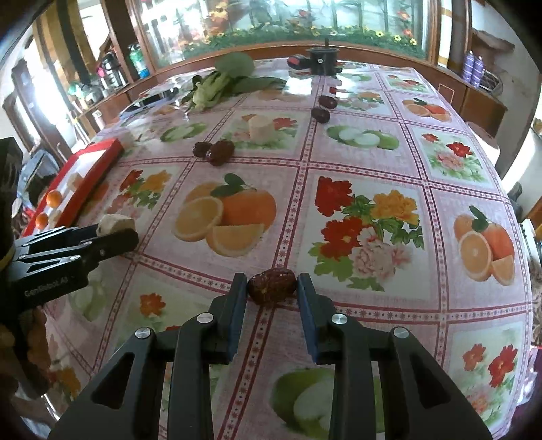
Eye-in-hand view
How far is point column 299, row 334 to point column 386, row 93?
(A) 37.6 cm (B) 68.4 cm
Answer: A
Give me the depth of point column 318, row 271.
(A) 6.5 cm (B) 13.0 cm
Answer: B
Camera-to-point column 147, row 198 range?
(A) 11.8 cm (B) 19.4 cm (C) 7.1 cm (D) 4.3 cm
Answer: B
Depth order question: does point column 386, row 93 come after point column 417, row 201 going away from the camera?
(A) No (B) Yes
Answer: B
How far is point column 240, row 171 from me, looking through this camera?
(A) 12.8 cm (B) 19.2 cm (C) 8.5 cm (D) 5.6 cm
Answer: B
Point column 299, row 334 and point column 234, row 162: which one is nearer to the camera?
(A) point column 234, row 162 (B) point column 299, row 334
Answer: B
